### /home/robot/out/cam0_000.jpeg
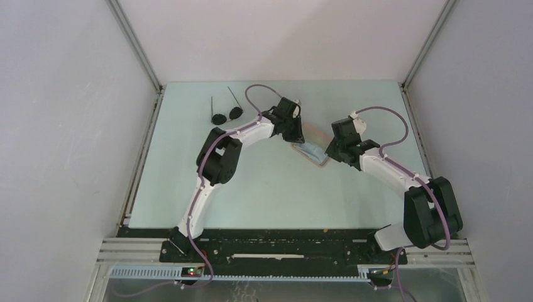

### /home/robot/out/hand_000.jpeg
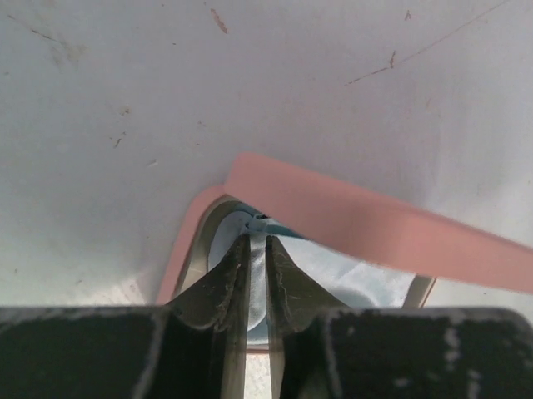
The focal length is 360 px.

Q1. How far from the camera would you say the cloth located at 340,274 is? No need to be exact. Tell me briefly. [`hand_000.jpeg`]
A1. Depth: 19 cm.

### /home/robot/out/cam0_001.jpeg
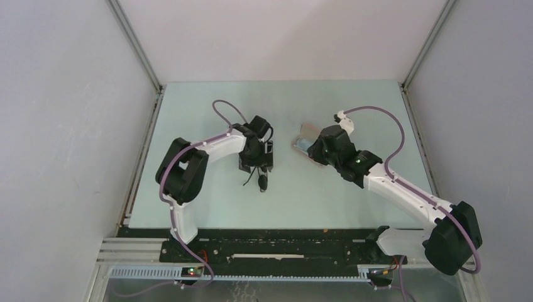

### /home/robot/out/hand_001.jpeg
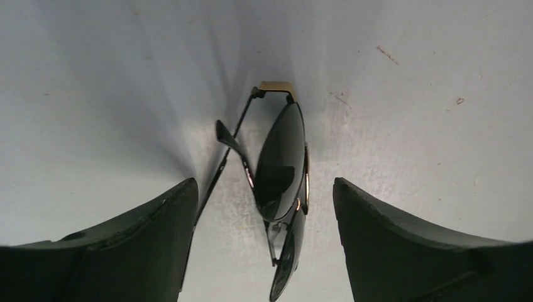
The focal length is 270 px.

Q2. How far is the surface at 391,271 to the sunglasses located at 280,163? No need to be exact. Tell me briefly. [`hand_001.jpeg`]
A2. Approximately 6 cm.

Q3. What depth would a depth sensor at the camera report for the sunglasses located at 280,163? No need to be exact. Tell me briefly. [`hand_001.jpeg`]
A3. 12 cm, roughly.

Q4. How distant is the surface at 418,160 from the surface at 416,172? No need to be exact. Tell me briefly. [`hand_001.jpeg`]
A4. Around 1 cm, point to point.

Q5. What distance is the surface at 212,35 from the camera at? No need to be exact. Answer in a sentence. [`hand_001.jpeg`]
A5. I'd say 11 cm.

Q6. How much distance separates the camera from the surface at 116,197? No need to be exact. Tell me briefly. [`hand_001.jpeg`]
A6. Looks like 15 cm.

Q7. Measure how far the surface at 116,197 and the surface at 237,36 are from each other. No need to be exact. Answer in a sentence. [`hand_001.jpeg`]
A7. It's about 11 cm.

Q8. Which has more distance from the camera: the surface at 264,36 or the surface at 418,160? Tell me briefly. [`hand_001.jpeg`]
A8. the surface at 418,160

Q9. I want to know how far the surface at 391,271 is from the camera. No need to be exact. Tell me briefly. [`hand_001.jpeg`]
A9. 8 cm or so.

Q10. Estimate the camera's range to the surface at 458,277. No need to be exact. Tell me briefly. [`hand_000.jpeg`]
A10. Somewhere near 9 cm.

